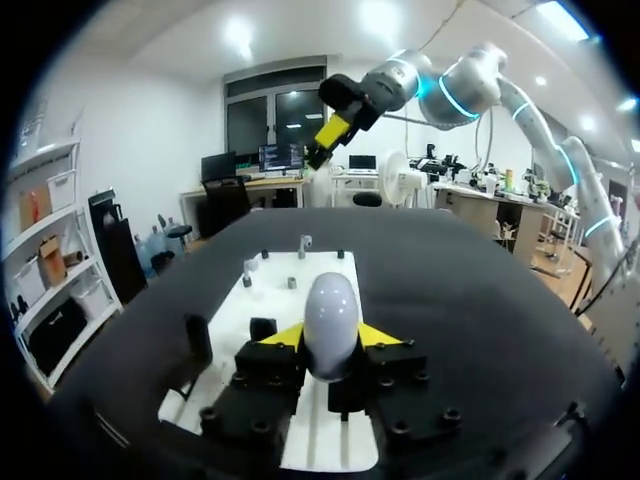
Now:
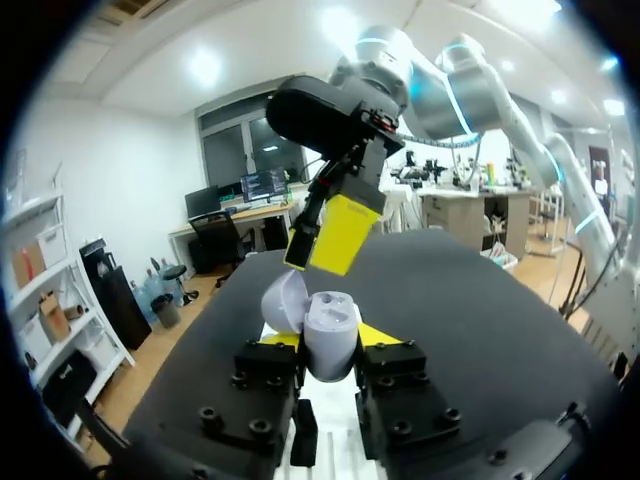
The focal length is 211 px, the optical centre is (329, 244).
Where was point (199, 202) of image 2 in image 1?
[215, 166]
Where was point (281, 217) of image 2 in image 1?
[294, 190]
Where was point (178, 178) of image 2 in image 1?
[197, 141]
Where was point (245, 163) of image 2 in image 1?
[266, 134]
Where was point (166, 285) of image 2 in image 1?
[169, 243]
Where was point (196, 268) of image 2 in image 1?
[201, 230]
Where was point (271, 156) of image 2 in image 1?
[293, 133]
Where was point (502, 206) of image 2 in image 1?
[515, 214]
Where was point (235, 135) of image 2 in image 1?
[260, 106]
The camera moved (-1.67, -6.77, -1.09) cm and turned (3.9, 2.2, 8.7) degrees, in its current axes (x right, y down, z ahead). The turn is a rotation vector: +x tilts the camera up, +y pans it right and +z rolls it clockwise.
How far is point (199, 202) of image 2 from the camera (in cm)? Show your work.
Match in image 1: (215, 166)
Lens distortion: too large to triangulate
Depth ≈ 235.3 cm
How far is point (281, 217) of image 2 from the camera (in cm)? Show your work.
Match in image 1: (294, 190)
Lens distortion: small
With the camera's turn undone = (294, 190) rotated by (-3.9, -2.2, -8.7) degrees = (280, 211)
Disparity in y = 211 - 217 = -6 px, too small to triangulate
Depth ≈ 228.3 cm
